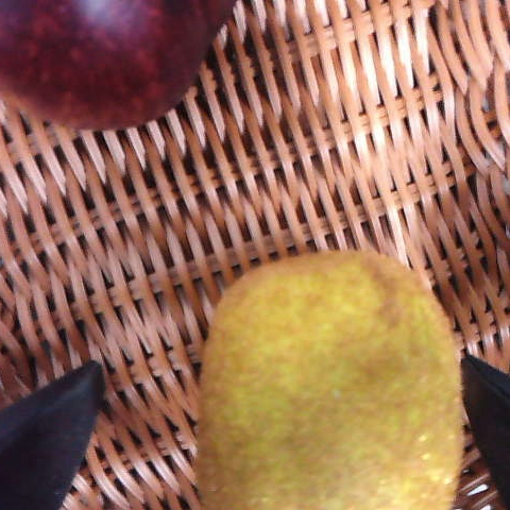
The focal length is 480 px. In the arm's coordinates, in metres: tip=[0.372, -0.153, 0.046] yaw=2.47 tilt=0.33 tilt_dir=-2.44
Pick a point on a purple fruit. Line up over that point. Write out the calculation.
Purple fruit: at (83, 54)
Going straight down, the gripper lands at: (287, 371)
Gap right in the picture ~ -0.036 m
Gap up in the picture ~ 0.066 m
Picture right, in the arm's axes = (cos(yaw), sin(yaw)) = (cos(2.47), sin(2.47)) = (-0.783, 0.622)
Picture up, in the arm's axes = (-sin(yaw), cos(yaw)) = (-0.622, -0.783)
Move = gap right * picture right + gap up * picture up = -0.036 * (-0.783, 0.622) + 0.066 * (-0.622, -0.783) = (-0.013, -0.074) m
New position = tip + move = (0.372, -0.153) + (-0.013, -0.074) = (0.359, -0.227) m
Length of the move = sqrt((-0.013)**2 + (-0.074)**2) = 0.075 m
Lined up before moving (within 0.02 m)? 0.075 >= 0.02, so no
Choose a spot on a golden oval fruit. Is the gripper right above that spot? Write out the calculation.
Golden oval fruit: at (328, 381)
Going straight down, the gripper lands at: (287, 371)
Gap right in the picture ~ 0.005 m
Gap up in the picture ~ 0.008 m, after correcting for the viewing angle (in raw pixels, the point is below the landing spot)
Picture right, in the arm's axes = (cos(yaw), sin(yaw)) = (cos(2.47), sin(2.47)) = (-0.783, 0.622)
Picture up, in the arm's axes = (-sin(yaw), cos(yaw)) = (-0.622, -0.783)
Move = gap right * picture right + gap up * picture up = 0.005 * (-0.783, 0.622) + 0.008 * (-0.622, -0.783) = (-0.009, -0.003) m
New position = tip + move = (0.372, -0.153) + (-0.009, -0.003) = (0.363, -0.156) m
Length of the move = sqrt((-0.009)**2 + (-0.003)**2) = 0.009 m
Lined up (within 0.02 m)? 0.009 < 0.02, so yes
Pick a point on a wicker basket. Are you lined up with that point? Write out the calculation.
Wicker basket: at (308, 158)
Going straight down, the gripper lands at: (287, 371)
Gap right in the picture ~ 0.008 m
Gap up in the picture ~ 0.056 m
Picture right, in the arm's axes = (cos(yaw), sin(yaw)) = (cos(2.47), sin(2.47)) = (-0.783, 0.622)
Picture up, in the arm's axes = (-sin(yaw), cos(yaw)) = (-0.622, -0.783)
Move = gap right * picture right + gap up * picture up = 0.008 * (-0.783, 0.622) + 0.056 * (-0.622, -0.783) = (-0.041, -0.039) m
New position = tip + move = (0.372, -0.153) + (-0.041, -0.039) = (0.331, -0.192) m
Length of the move = sqrt((-0.041)**2 + (-0.039)**2) = 0.057 m
Lined up (within 0.02 m)? 0.057 >= 0.02, so no
